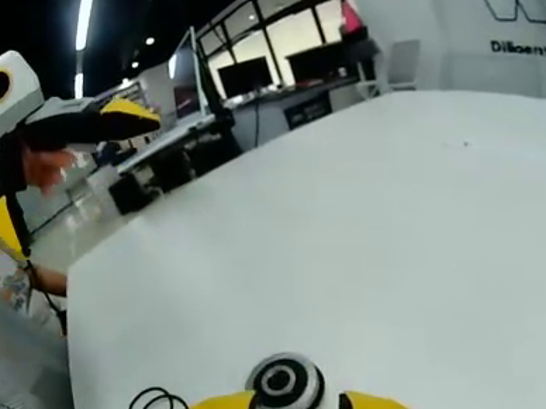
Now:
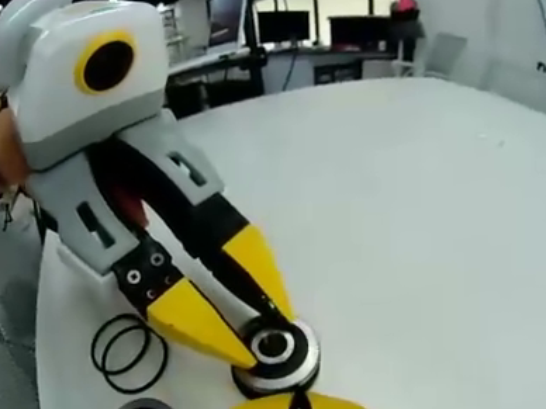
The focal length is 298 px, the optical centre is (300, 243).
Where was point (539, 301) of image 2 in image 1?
[526, 286]
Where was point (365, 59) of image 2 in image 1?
[330, 90]
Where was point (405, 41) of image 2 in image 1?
[363, 61]
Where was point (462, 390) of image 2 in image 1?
[457, 391]
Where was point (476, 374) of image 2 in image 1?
[469, 374]
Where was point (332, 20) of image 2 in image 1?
[290, 58]
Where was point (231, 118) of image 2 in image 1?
[213, 185]
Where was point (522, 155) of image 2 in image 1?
[491, 144]
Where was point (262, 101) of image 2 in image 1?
[239, 161]
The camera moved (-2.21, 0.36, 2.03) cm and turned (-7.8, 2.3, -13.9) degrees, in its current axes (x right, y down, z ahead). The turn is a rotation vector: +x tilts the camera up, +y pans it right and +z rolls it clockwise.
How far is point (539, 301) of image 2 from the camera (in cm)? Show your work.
Same point in image 1: (526, 286)
Lens distortion: too large to triangulate
Depth ≈ 15.3 cm
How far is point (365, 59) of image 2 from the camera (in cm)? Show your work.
Same point in image 1: (330, 90)
Lens distortion: too large to triangulate
Depth ≈ 186.2 cm
